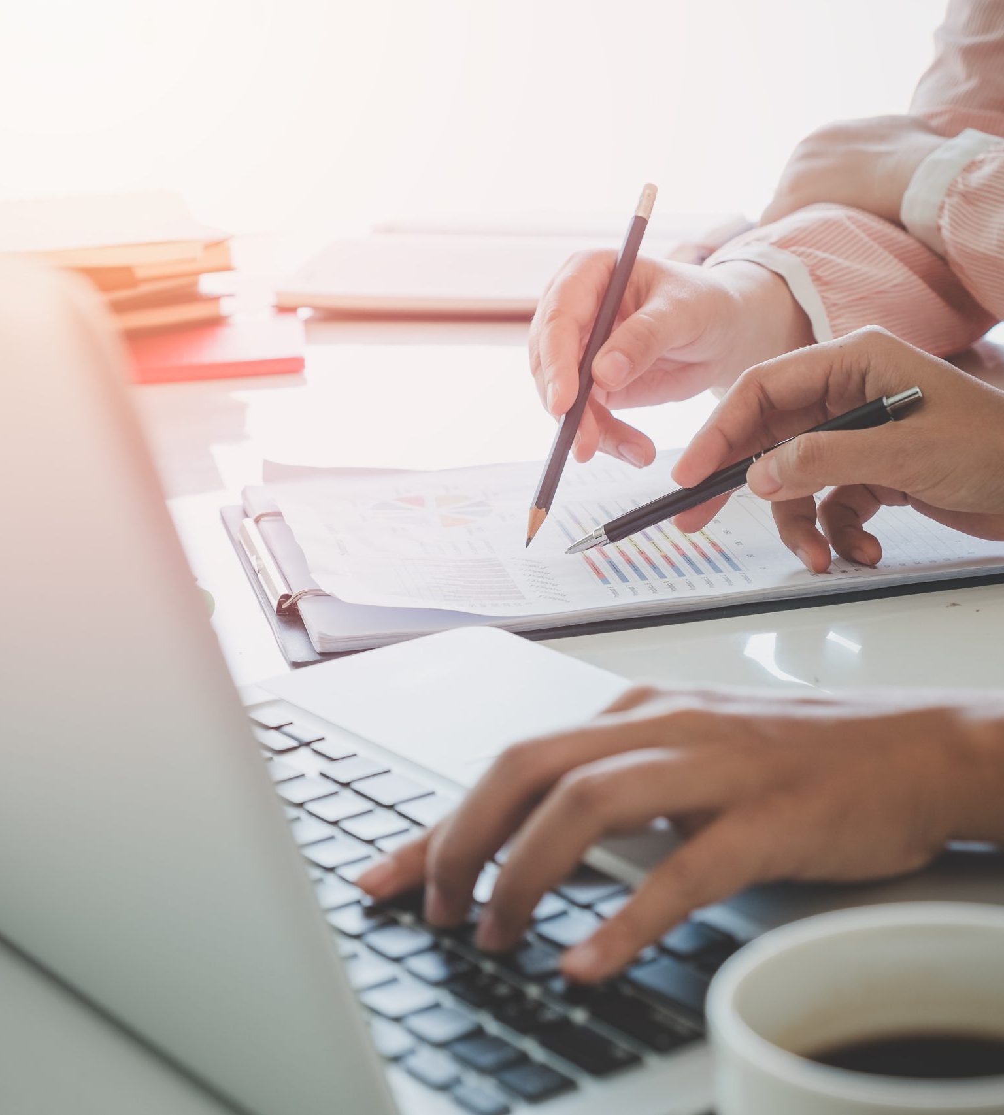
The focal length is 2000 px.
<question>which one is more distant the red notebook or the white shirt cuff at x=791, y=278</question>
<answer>the red notebook</answer>
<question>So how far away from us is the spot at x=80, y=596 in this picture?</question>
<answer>around 54.9 centimeters</answer>
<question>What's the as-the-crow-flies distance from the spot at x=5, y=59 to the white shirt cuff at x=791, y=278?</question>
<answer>around 86.5 centimeters</answer>
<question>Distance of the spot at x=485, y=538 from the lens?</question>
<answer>around 89.7 centimeters</answer>
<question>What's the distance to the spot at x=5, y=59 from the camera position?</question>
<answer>around 167.9 centimeters</answer>
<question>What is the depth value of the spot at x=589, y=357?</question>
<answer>around 95.1 centimeters</answer>
